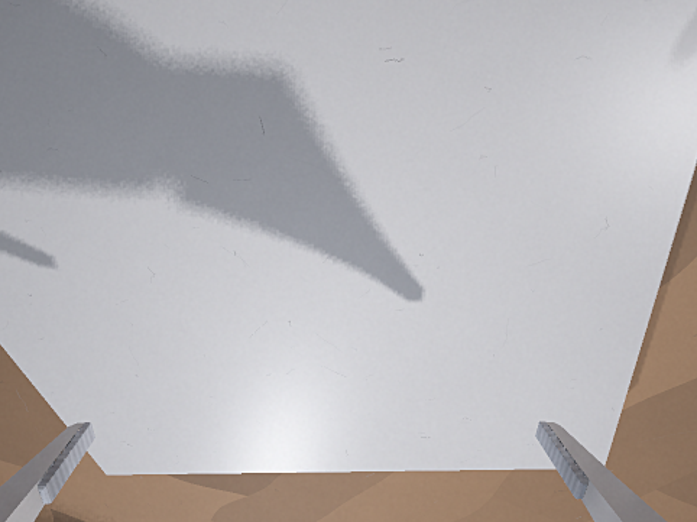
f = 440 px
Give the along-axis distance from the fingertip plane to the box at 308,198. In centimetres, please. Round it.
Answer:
4
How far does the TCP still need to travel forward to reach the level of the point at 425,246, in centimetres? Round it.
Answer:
4
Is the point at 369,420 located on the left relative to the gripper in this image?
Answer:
No.
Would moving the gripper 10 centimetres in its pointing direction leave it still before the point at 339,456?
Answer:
No.
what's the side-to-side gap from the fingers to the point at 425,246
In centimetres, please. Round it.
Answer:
right by 3
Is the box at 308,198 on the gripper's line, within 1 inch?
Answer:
No.
